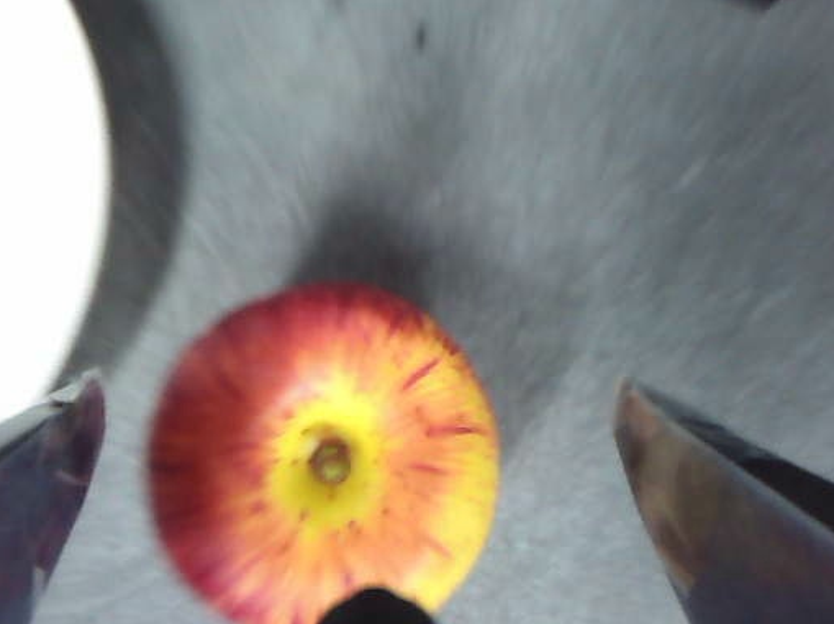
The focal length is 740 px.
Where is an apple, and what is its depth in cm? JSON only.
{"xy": [323, 462], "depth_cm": 13.3}
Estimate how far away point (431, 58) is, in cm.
19.8
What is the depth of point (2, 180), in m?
0.19
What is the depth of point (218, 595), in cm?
12.9
